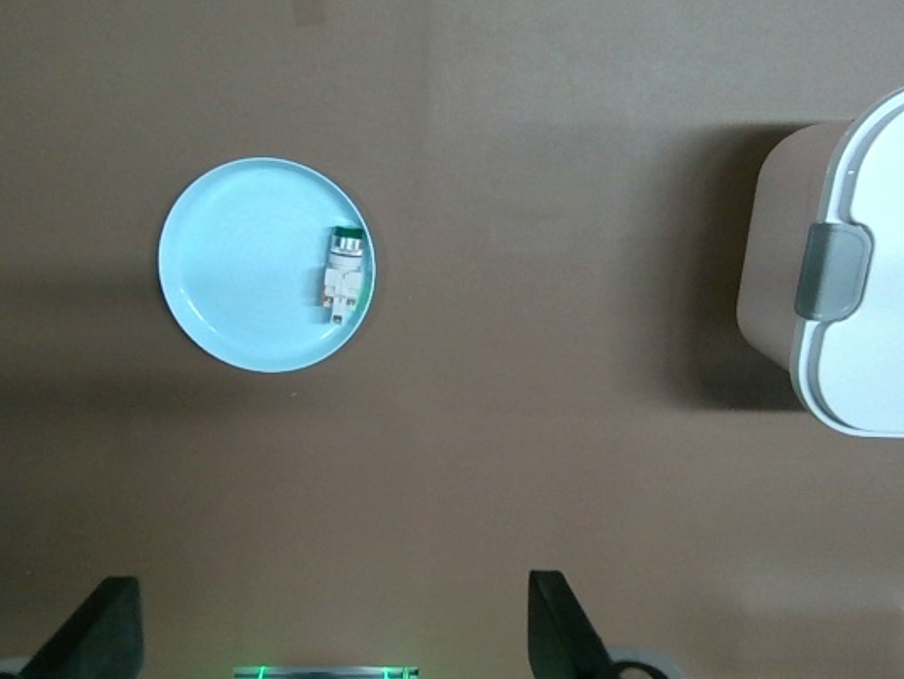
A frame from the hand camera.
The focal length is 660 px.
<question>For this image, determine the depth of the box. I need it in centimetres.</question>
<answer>about 42.8 centimetres</answer>
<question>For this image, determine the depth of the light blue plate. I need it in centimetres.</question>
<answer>about 57.5 centimetres</answer>
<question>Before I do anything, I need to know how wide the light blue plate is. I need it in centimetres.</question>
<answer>about 18.6 centimetres</answer>
